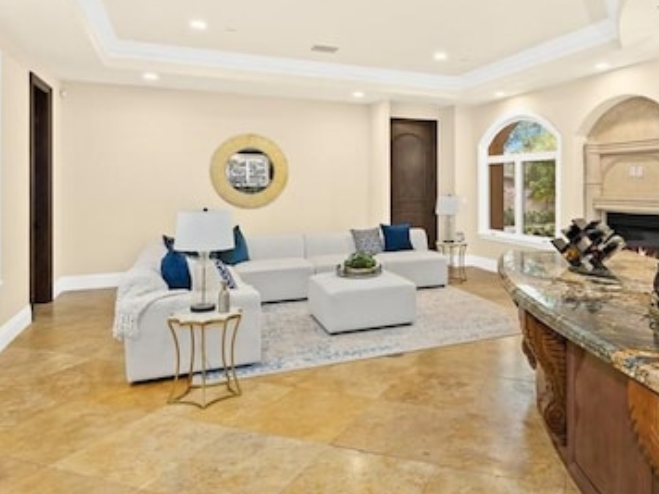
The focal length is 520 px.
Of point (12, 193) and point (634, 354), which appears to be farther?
point (12, 193)

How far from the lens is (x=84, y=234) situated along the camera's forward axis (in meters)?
7.46

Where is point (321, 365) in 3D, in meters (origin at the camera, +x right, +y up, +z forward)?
(-0.02, -0.89, 4.21)

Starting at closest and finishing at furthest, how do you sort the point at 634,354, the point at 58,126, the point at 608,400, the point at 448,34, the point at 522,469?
the point at 634,354, the point at 608,400, the point at 522,469, the point at 448,34, the point at 58,126

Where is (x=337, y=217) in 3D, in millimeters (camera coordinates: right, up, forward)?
(183, 487, 8385)

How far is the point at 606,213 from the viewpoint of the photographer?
5.99 metres

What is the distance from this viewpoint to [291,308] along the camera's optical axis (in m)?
6.07

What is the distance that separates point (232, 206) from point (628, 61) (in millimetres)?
5567

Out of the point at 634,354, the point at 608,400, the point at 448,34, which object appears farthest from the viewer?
the point at 448,34

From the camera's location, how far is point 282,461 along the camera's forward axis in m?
2.87

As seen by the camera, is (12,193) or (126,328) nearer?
(126,328)

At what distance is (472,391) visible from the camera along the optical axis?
3.52 metres

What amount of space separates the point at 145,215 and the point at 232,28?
3.23 m

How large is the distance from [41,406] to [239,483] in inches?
68.5

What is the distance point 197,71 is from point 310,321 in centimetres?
324

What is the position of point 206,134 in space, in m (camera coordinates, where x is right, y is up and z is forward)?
(-1.66, 1.61, 7.68)

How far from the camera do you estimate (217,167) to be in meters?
7.75

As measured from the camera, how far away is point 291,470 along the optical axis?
2.77 meters

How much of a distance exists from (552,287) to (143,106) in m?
6.49

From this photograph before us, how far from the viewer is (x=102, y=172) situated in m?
7.43

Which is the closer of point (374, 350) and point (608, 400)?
point (608, 400)

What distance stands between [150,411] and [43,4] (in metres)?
3.00

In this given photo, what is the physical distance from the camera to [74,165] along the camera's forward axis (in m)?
7.35
